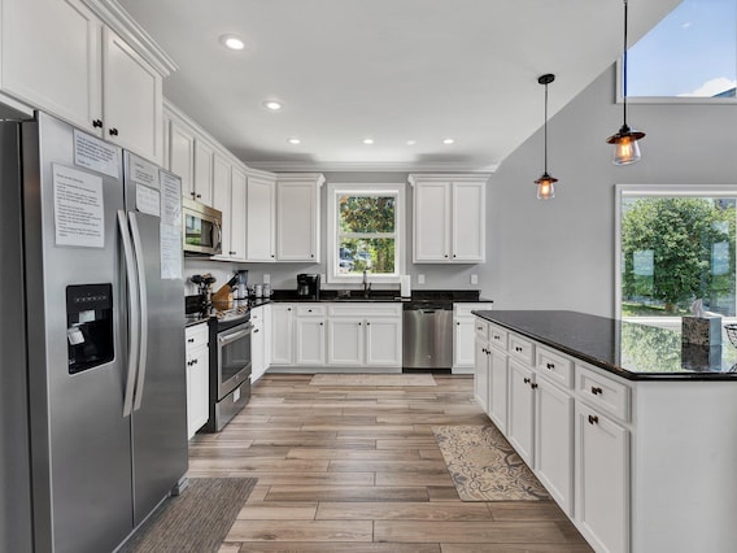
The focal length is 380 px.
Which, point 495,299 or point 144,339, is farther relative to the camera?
point 495,299

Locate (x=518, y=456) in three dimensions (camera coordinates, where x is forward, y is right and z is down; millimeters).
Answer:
(2550, 1014, 1213)

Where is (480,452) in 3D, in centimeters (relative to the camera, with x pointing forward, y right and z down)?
(259, 77, 120)

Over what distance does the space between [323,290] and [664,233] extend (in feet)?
15.6

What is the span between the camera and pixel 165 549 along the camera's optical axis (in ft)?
5.69

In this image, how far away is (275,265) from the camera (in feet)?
17.2

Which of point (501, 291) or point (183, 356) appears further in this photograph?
point (501, 291)

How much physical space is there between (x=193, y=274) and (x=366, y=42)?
2733 millimetres

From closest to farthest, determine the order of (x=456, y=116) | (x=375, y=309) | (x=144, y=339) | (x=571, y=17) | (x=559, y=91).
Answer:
(x=144, y=339)
(x=571, y=17)
(x=559, y=91)
(x=456, y=116)
(x=375, y=309)

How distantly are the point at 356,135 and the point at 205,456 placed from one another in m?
3.17

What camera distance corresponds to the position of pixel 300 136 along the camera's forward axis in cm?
403

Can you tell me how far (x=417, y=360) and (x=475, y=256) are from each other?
58.7 inches

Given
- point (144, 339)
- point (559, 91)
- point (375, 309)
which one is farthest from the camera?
point (375, 309)

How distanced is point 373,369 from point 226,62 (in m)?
3.43

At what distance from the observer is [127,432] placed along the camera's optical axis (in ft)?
5.56

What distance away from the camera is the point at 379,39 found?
2.31 meters

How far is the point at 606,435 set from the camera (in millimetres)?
1420

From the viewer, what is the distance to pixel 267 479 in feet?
7.54

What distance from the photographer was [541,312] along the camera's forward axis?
10.3 ft

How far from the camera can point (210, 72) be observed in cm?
269

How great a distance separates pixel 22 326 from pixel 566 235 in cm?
544

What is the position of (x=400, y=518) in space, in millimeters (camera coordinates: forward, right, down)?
(1914, 162, 1216)

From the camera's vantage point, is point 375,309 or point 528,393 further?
point 375,309
